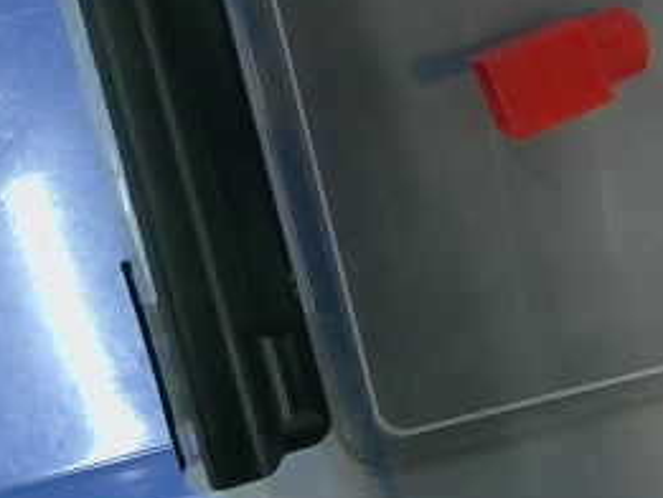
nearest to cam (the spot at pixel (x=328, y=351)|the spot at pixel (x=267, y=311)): spot at pixel (x=267, y=311)
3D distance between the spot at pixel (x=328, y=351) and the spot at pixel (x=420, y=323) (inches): 1.5
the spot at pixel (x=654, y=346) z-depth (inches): 18.4
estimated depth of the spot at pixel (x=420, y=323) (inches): 18.1
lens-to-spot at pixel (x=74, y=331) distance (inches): 17.9
